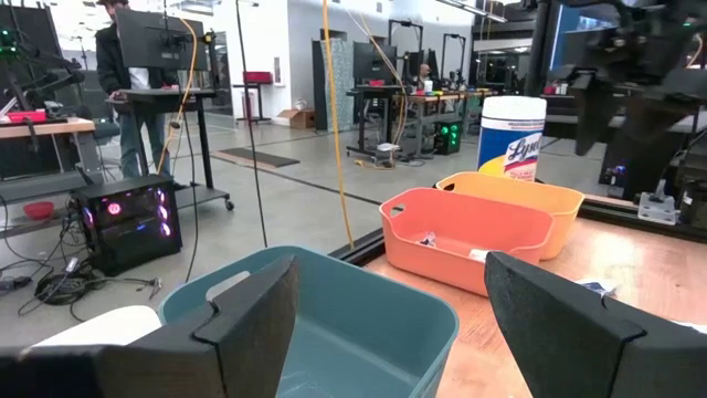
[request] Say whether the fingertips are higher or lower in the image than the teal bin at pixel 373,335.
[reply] Higher.
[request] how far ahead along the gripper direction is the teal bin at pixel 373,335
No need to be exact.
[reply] Approx. 16 cm.
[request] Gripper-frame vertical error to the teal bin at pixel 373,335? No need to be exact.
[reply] 16 cm down.
